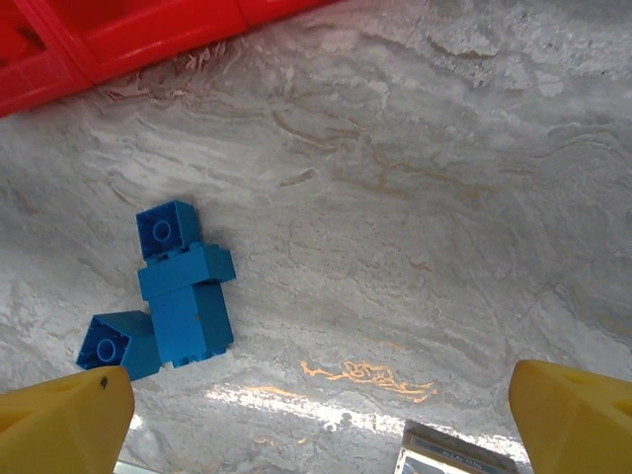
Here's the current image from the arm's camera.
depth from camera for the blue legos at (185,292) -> approx. 8.7 inches
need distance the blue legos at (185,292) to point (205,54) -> approx. 6.7 inches
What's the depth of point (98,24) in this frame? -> approx. 10.4 inches
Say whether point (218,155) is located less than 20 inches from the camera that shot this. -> yes
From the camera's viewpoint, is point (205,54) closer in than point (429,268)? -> no
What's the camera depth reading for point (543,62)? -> approx. 8.2 inches
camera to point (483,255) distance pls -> approx. 8.1 inches
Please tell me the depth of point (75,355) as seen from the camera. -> approx. 11.0 inches
